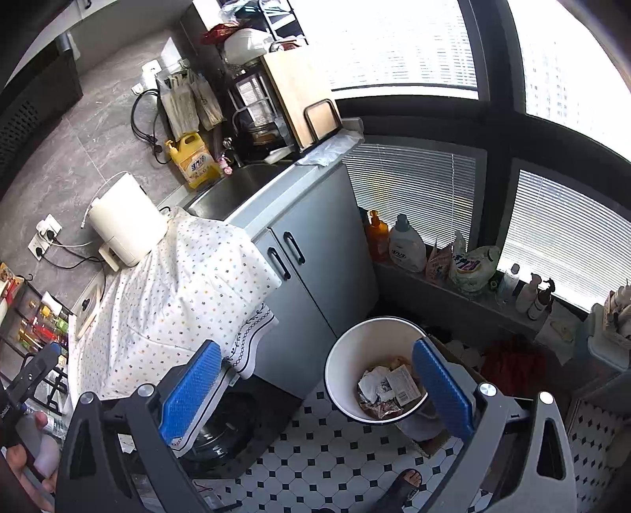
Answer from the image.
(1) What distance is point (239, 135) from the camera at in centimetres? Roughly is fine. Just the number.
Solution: 77
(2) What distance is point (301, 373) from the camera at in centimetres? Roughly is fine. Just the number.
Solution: 96
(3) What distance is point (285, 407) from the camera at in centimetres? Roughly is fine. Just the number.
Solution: 95
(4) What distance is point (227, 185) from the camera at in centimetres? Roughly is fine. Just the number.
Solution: 86
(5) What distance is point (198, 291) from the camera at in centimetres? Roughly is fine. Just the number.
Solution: 47
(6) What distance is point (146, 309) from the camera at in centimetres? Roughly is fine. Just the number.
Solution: 46
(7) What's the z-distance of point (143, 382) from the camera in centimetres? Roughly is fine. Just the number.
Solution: 41
